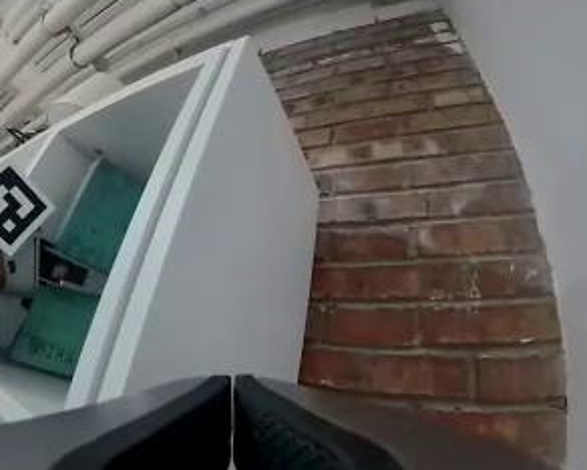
Query: Now find how far pixel (328, 213) is from pixel (11, 95). In meters, please.
Result: 1.948
Query: Pixel (71, 400) — depth, in meters?
Result: 0.105
Query: Find the distance between pixel (53, 85) and the camera. In meters, please.
Result: 0.926
Query: What's the 3D distance pixel (107, 219) to pixel (85, 11), in meters?
Result: 0.892
Query: From the camera, how far is pixel (11, 95), in meters?
Result: 1.184
Query: Give me the range from the camera to pixel (107, 219). In meters, please.
Result: 0.325
Query: Which has more distance from the camera: pixel (85, 11) or pixel (137, 360)?
Result: pixel (85, 11)
